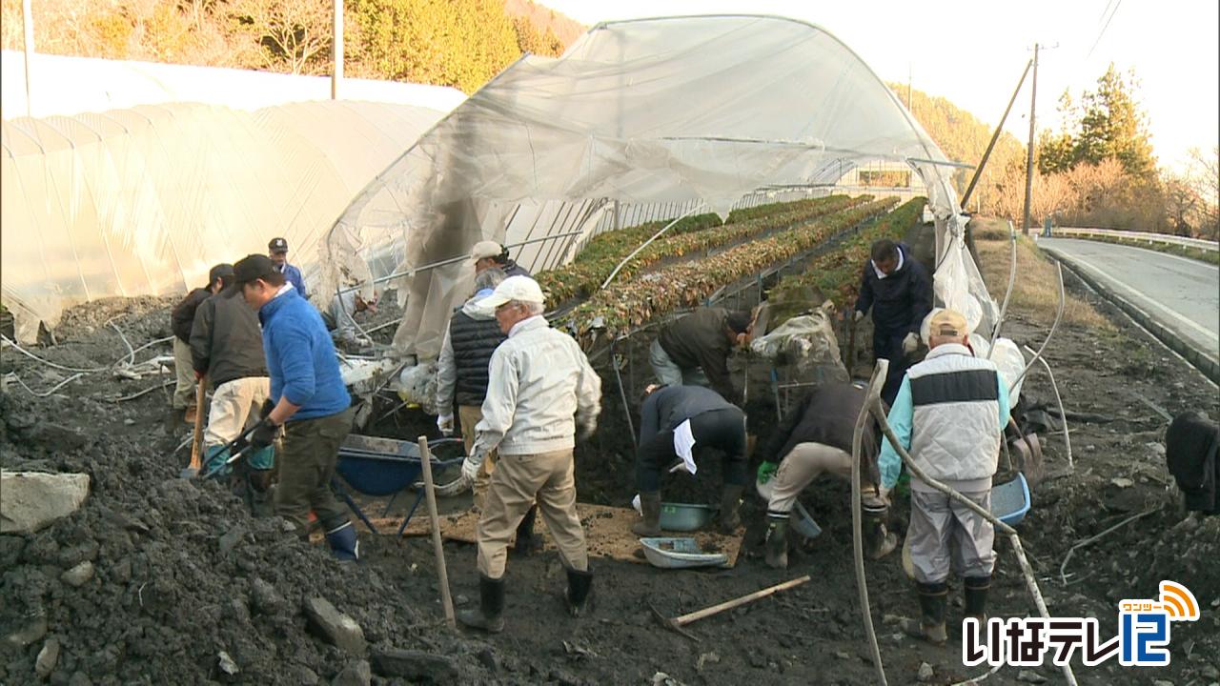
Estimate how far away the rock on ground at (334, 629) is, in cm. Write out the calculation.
Opposite edges: (303, 604), (365, 650)
Physical size ≈ 30.5 cm
Size in pixels = √((365 − 303)² + (650 − 604)²) = 77 px
Focal length ≈ 950 px
Depth = focal length × physical size ÷ size in pixels = 950 × 30.5 ÷ 77 = 376.3 cm
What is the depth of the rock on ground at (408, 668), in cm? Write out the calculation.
Opposite edges: (369, 657), (458, 676)
Physical size ≈ 35.6 cm
Size in pixels = √((458 − 369)² + (676 − 657)²) = 91 px
Depth = focal length × physical size ÷ size in pixels = 950 × 35.6 ÷ 91 = 371.6 cm
